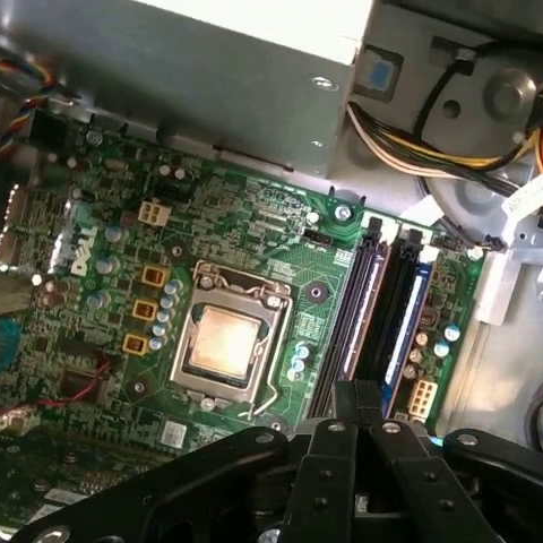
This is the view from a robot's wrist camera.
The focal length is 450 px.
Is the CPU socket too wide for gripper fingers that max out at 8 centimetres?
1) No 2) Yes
1
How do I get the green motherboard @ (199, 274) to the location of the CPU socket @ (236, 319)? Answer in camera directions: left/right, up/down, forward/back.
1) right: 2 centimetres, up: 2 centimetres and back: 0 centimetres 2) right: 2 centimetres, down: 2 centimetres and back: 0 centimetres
2
